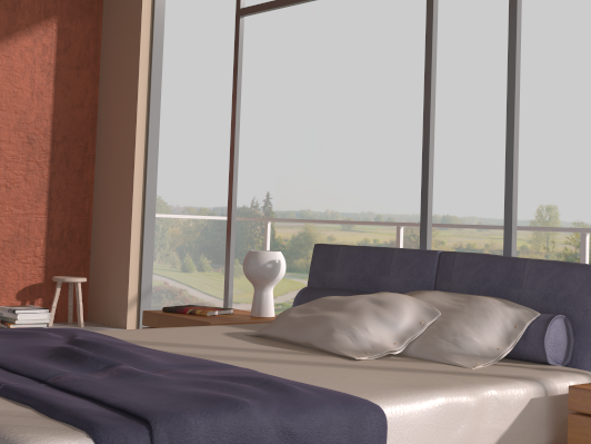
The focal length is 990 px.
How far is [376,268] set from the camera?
460 centimetres

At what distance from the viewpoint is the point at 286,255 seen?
2391 centimetres

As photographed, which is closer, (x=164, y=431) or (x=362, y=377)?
(x=164, y=431)

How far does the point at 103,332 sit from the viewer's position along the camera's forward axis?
4.18m

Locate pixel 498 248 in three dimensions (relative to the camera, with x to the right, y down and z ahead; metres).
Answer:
(4.91, 0.64, 23.93)

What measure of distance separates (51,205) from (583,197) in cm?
1892

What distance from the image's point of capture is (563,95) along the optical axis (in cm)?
2394

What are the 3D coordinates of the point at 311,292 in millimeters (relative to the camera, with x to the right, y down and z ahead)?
(76, 328, 4683)

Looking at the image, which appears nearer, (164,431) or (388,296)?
(164,431)

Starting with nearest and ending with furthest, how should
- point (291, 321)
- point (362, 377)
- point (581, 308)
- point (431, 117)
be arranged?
point (362, 377)
point (581, 308)
point (291, 321)
point (431, 117)

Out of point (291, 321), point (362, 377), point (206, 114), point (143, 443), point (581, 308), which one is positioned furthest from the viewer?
point (206, 114)

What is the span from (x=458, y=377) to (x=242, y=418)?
1.03 m

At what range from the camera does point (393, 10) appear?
78.5 ft

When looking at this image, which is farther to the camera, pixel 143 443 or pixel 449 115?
pixel 449 115

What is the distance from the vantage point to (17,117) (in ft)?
23.0

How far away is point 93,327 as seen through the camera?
699cm

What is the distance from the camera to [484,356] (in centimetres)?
359

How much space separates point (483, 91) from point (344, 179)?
4025 mm

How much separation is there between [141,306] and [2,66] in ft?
6.44

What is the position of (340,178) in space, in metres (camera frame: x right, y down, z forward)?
(1.09, -1.06, 23.92)

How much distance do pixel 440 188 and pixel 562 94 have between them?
3.80 metres

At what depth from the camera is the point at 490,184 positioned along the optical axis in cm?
2394

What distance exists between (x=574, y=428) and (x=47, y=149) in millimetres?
4933
